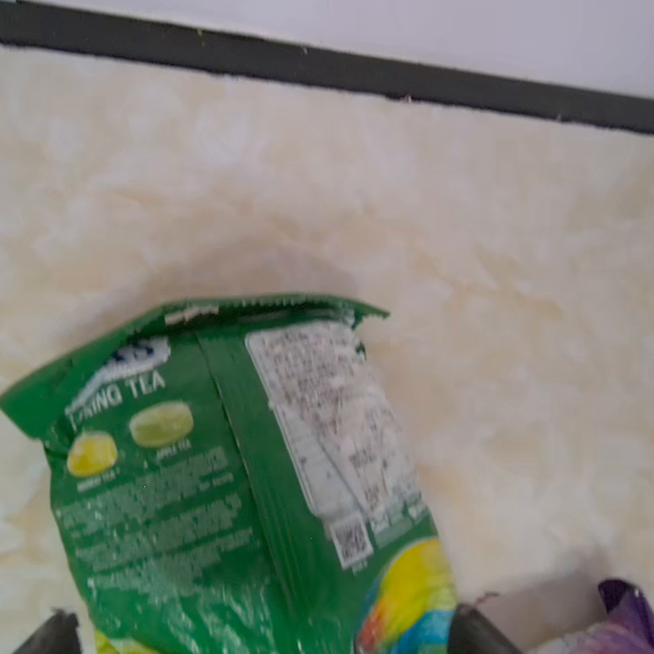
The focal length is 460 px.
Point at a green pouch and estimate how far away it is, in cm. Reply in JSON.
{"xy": [259, 562], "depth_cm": 12.8}
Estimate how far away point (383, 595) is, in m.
0.14
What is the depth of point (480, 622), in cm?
9.1
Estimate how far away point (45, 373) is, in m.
0.13
